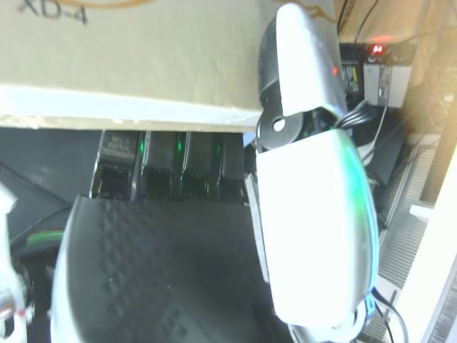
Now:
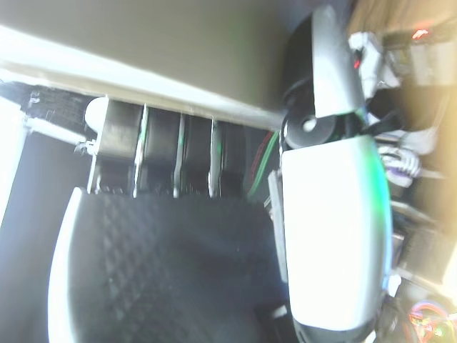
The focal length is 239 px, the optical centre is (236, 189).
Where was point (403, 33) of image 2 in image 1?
[357, 48]
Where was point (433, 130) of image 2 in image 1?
[372, 146]
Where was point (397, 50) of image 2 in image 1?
[349, 67]
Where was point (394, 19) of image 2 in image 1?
[348, 28]
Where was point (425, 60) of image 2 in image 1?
[377, 81]
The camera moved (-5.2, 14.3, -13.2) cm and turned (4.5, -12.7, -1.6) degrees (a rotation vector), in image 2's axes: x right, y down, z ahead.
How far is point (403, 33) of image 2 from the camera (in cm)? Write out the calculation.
Match in image 1: (357, 48)
Lens distortion: too large to triangulate
Estimated depth ~ 60.0 cm
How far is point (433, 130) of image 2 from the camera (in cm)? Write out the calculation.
Match in image 1: (372, 146)
Lens distortion: too large to triangulate
Estimated depth ~ 93.5 cm
